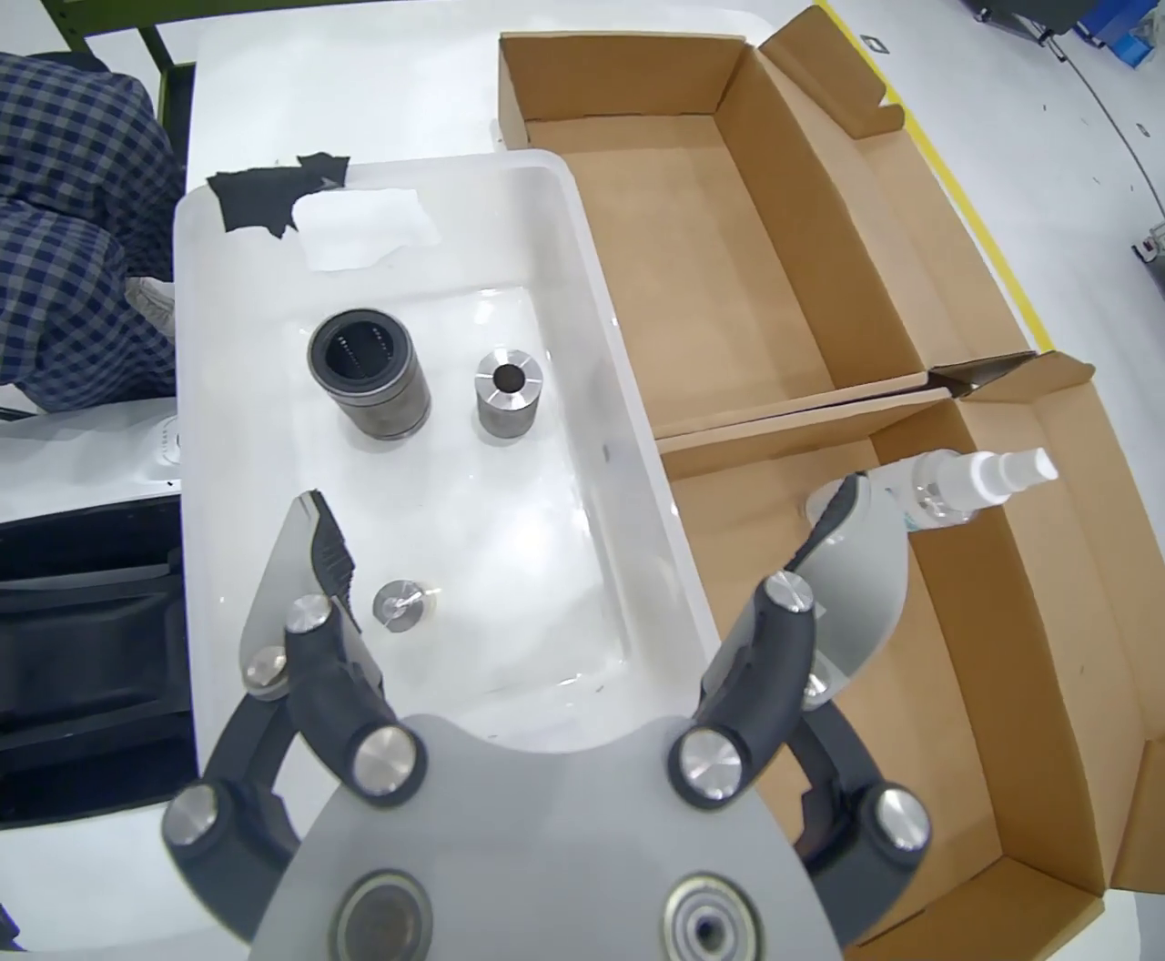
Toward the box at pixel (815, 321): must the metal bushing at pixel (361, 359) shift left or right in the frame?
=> Right
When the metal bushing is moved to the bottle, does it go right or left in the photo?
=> Right
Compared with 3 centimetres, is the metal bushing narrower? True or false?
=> False
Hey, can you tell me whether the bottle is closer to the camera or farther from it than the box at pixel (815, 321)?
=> Closer
